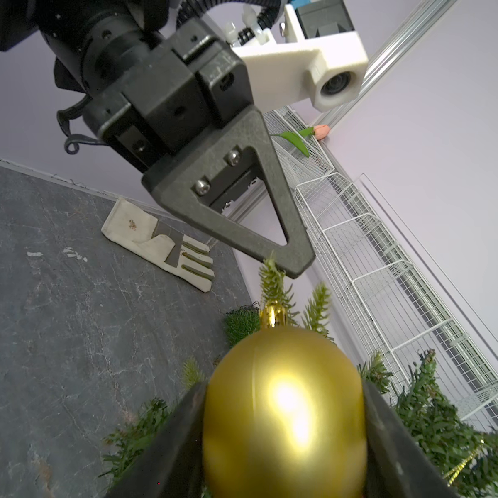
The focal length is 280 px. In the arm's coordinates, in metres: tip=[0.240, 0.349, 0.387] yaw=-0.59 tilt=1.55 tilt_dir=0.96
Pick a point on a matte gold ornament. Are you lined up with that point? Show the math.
Matte gold ornament: pixel (282, 414)
Going straight down, the gripper lands at: (280, 401)
Offset right in the picture: about -0.013 m
Offset up in the picture: about -0.016 m
Picture right, in the arm's axes = (cos(yaw), sin(yaw)) = (cos(-0.59), sin(-0.59)) = (0.831, -0.556)
Picture up, in the arm's axes = (-sin(yaw), cos(yaw)) = (0.556, 0.831)
Move = offset right * picture right + offset up * picture up = -0.013 * (0.831, -0.556) + (-0.016) * (0.556, 0.831) = (-0.020, -0.006) m
New position = tip + move = (0.240, 0.349) + (-0.020, -0.006) = (0.220, 0.343) m
Distance to move = sqrt((-0.020)^2 + (-0.006)^2) = 0.021 m
Lined up (within 0.02 m)? 0.021 >= 0.02, so no
